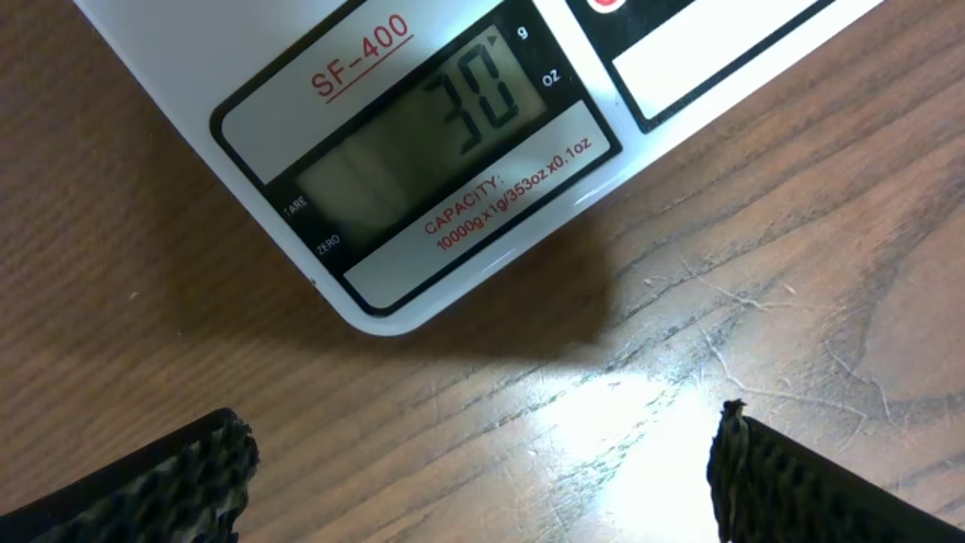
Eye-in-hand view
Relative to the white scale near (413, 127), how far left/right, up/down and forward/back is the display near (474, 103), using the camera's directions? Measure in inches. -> right: 0.5 inches / up: 0.2 inches / back: 0.0 inches
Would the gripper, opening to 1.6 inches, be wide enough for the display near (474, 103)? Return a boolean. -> true
